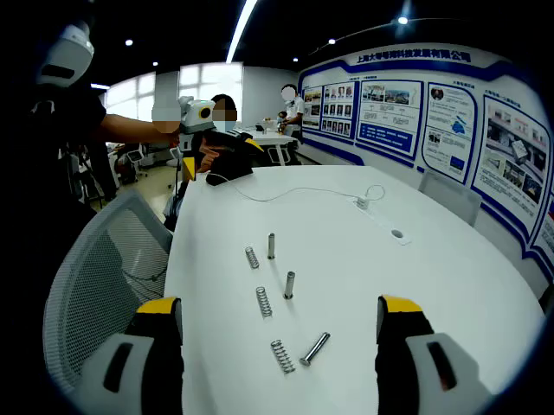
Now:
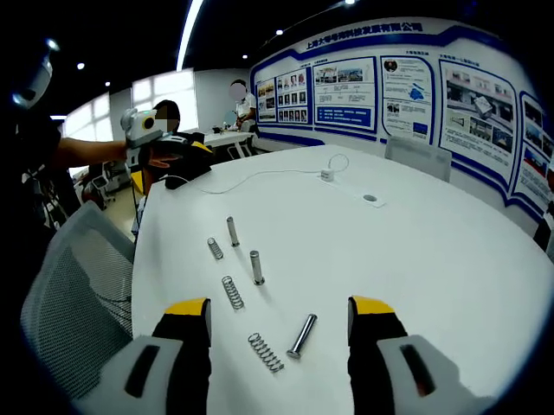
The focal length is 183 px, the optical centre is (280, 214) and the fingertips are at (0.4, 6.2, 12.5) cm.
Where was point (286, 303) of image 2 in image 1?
[307, 318]
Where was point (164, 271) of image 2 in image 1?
[198, 268]
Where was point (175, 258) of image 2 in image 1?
[211, 258]
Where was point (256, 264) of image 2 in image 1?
[291, 282]
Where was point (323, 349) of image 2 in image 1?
[330, 362]
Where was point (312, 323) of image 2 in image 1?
[325, 340]
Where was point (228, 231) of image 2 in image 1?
[267, 245]
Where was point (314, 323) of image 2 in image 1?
[327, 340]
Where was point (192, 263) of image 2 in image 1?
[228, 267]
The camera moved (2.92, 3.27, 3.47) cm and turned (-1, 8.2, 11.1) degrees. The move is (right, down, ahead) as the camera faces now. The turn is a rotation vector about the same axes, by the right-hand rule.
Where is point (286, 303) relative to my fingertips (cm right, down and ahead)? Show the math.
Match in image 1: (307, 318)
Lens distortion: too large to triangulate
Depth by eye ~ 22.2 cm
Right of the camera ~ 0.8 cm
Down from the camera ~ 11.8 cm
Offset = (right, down, depth) - fingertips = (0.8, 11.8, 22.2) - (0.4, 6.2, 12.5) = (0.4, 5.6, 9.7) cm
Between the fingers? no
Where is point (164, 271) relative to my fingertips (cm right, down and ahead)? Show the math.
Match in image 1: (198, 268)
Lens distortion: too large to triangulate
Depth by eye ~ 26.7 cm
Right of the camera ~ -20.5 cm
Down from the camera ~ 10.1 cm
Offset = (right, down, depth) - fingertips = (-20.5, 10.1, 26.7) - (0.4, 6.2, 12.5) = (-20.9, 3.9, 14.2) cm
Between the fingers? no
